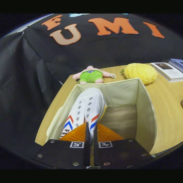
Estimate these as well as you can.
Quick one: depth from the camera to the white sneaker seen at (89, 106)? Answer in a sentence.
That's 0.151 m.
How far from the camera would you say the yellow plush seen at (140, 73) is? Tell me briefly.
Close to 0.314 m.
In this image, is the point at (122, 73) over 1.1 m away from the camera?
no
